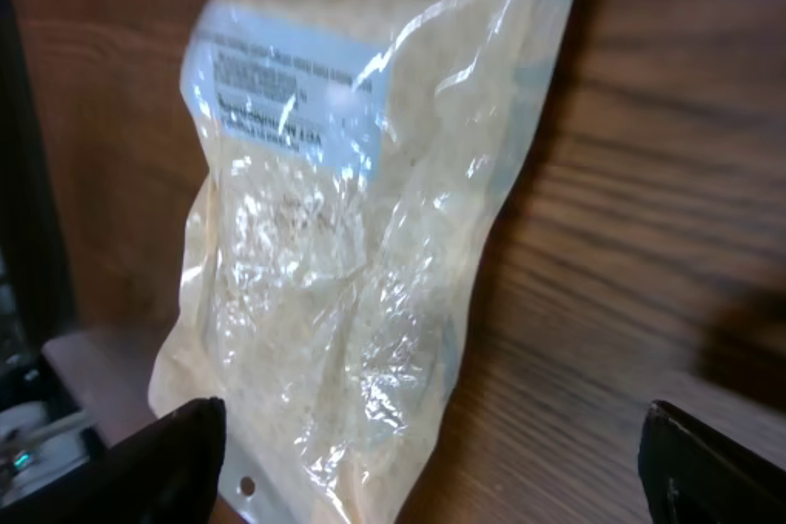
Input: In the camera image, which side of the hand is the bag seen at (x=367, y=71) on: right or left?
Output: left
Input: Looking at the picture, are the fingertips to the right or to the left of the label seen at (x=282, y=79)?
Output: right
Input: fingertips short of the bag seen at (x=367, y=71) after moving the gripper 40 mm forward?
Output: yes
